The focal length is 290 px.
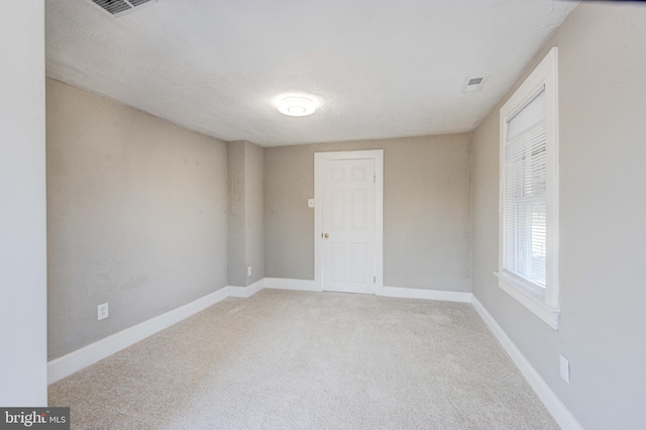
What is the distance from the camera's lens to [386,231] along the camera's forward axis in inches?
161

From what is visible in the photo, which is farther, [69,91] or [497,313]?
[497,313]

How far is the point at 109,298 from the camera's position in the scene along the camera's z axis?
2.53m

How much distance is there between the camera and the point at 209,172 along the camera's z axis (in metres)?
3.77

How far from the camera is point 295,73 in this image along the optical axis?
213 cm

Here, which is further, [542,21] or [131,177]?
[131,177]

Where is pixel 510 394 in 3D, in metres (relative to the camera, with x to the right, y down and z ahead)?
(1.26, 1.21, 1.97)

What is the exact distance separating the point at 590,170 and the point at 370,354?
2.00 metres

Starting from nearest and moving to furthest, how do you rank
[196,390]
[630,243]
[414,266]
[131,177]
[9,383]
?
1. [9,383]
2. [630,243]
3. [196,390]
4. [131,177]
5. [414,266]

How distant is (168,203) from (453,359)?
124 inches

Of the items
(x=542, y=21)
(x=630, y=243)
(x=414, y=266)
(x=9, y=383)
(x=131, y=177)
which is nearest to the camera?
(x=9, y=383)

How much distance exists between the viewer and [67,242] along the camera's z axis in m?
2.23

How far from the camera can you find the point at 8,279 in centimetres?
101

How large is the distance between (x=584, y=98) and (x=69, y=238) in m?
3.46

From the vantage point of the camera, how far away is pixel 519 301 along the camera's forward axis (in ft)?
7.30

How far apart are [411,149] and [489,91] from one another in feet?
5.04

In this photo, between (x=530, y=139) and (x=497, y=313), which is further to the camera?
(x=497, y=313)

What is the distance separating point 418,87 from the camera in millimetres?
2369

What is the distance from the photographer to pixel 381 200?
4102 millimetres

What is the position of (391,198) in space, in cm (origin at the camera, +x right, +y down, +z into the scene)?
(95, -23, 407)

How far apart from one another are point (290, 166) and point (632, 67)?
146 inches

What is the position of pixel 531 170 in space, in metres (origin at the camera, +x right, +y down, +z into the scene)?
(1.51, -0.32, 2.11)

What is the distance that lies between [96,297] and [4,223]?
1783 mm
